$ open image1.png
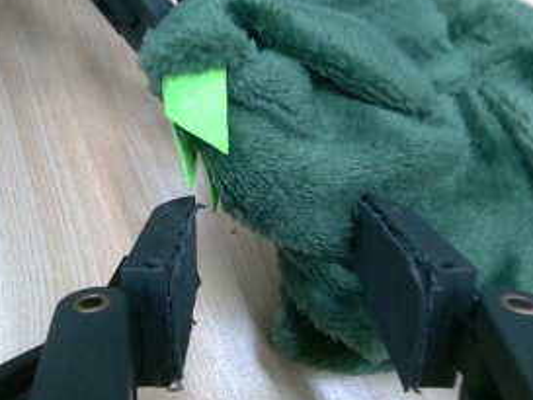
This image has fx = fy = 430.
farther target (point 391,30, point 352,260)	Point 391,30.
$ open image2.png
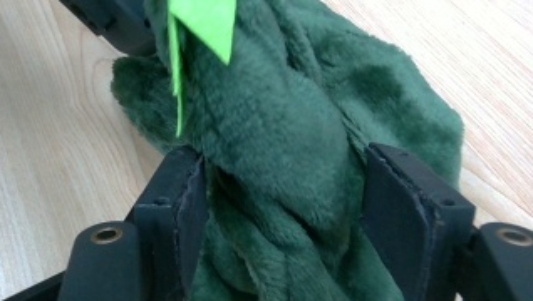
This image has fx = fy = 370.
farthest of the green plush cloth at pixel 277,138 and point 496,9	Point 496,9.
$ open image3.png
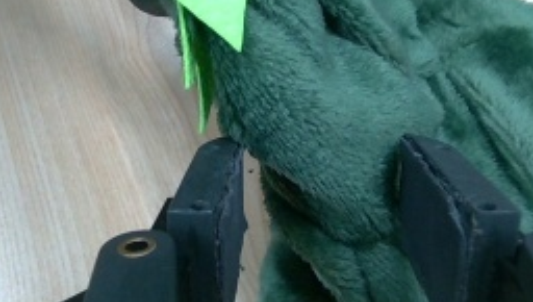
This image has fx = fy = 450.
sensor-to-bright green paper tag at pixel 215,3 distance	4.1 in.
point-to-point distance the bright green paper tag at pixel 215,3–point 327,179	1.9 in.
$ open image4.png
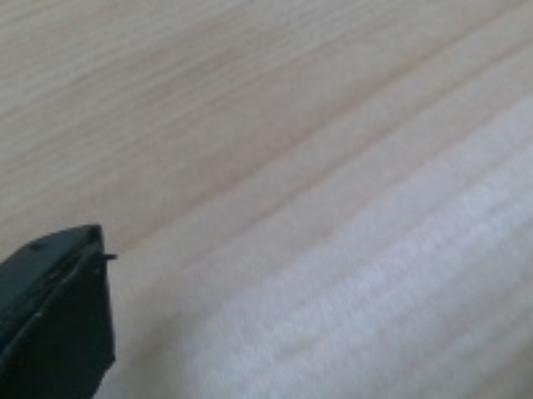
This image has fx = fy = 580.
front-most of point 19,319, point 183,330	Point 19,319.
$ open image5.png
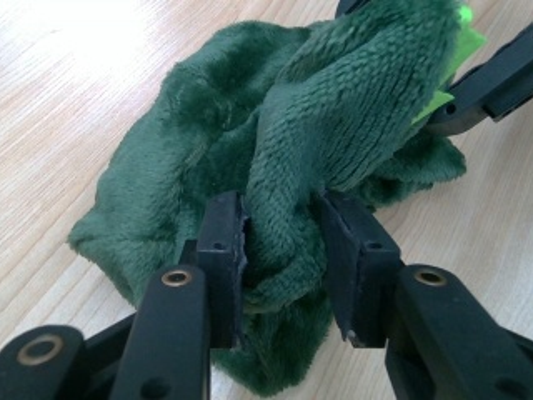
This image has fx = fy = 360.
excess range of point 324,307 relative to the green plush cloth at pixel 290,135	2.0 in.
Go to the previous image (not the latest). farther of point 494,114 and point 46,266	Point 494,114.
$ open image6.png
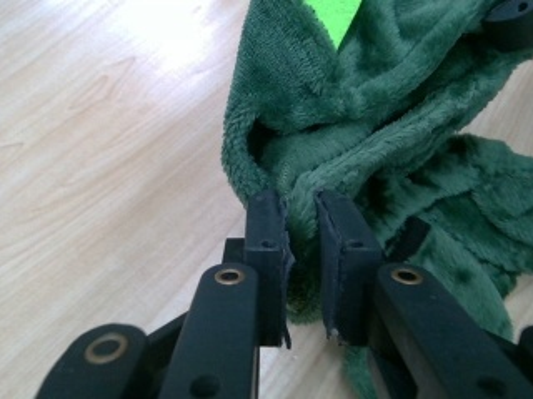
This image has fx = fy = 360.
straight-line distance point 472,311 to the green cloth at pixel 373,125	3.7 in.
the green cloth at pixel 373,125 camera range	4.1 in.
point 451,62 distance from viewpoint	5.2 in.
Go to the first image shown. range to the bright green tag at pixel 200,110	3.5 in.
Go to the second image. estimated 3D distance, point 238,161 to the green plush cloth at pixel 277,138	0.7 in.
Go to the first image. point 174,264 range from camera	2.9 in.
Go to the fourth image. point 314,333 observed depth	4.4 in.
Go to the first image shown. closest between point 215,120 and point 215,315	Point 215,120.
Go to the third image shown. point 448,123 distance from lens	5.1 in.
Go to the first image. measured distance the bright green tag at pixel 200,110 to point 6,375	2.3 in.
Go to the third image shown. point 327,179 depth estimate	4.3 in.
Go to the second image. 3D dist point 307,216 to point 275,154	0.7 in.
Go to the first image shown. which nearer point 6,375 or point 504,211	Point 6,375.
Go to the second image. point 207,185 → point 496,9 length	9.5 in.
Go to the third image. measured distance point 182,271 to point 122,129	4.7 in.
